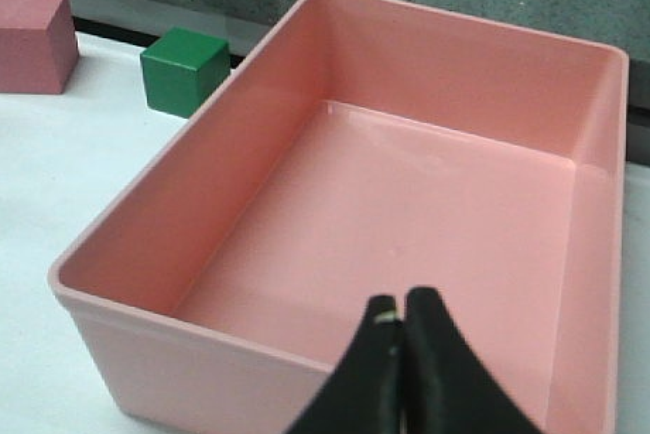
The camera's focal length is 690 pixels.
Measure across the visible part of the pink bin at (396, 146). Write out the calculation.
Actual size: about 25.4 cm
Edge pixels: (104, 211), (620, 230)
Size in pixels = sqrt((620 - 104)^2 + (230 - 211)^2) = 516 px
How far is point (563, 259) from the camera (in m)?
0.470
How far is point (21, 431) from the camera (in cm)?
34.6
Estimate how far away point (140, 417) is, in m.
0.358
